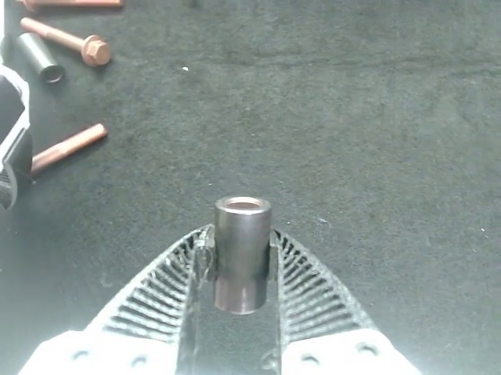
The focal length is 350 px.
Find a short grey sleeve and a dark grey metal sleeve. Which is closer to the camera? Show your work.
Short grey sleeve: pixel (40, 56), depth ≈ 26.3 cm
Dark grey metal sleeve: pixel (242, 266), depth ≈ 11.5 cm
Depths: 11.5 < 26.3
Answer: dark grey metal sleeve
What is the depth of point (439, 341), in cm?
19.7
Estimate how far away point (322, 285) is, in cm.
9.8
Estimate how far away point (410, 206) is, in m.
0.215
